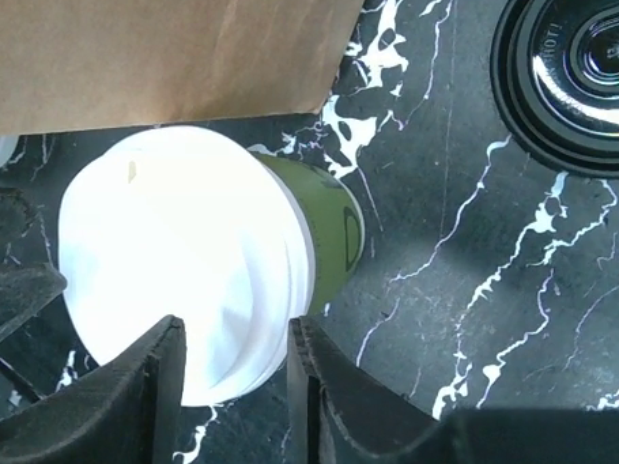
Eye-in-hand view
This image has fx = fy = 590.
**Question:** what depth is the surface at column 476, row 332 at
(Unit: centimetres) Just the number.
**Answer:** 26.6

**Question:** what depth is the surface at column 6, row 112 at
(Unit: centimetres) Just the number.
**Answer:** 12.7

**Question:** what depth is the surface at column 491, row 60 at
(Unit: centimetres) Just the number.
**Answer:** 23.5

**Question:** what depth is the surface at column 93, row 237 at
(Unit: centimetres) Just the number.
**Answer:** 18.1

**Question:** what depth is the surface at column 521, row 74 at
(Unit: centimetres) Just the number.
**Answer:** 21.9

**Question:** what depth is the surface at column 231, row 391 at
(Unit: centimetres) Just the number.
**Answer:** 17.4

